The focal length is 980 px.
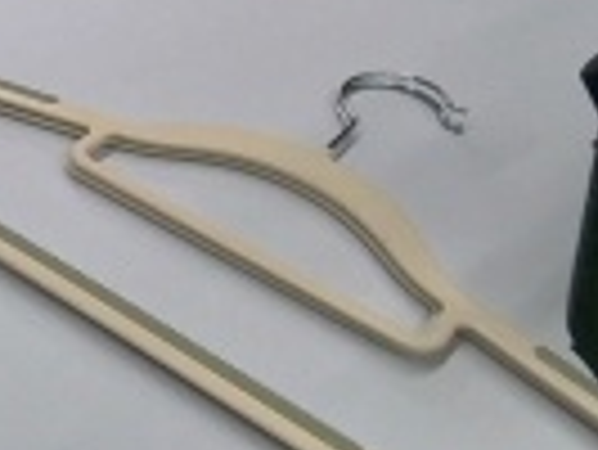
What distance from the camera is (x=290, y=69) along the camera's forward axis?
18.26 inches

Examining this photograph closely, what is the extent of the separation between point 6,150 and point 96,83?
2.51 inches

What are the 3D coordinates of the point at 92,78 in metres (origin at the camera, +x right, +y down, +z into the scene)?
(-0.092, -0.065, 0.430)

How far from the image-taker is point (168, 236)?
1.195 ft

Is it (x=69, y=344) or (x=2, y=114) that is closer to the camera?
(x=69, y=344)

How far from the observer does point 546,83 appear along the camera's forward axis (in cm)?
49.0

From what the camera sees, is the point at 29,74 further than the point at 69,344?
Yes

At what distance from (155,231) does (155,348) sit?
0.194 feet

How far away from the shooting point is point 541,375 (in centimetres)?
34.5

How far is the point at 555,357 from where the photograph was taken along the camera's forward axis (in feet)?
1.150

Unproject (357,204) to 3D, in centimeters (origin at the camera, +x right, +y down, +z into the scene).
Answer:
(2.0, -0.8, 39.0)

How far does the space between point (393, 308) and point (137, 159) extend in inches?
4.54

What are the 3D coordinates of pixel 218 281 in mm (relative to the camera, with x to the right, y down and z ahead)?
(-30, 20, 352)

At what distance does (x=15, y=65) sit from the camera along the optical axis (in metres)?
0.428

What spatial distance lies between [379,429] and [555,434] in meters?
0.054

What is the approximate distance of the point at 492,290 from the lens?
1.238 ft

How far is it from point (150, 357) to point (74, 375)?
0.025m

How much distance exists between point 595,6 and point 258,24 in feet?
0.610

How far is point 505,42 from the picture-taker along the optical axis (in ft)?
1.688

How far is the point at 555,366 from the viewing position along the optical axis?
0.349m
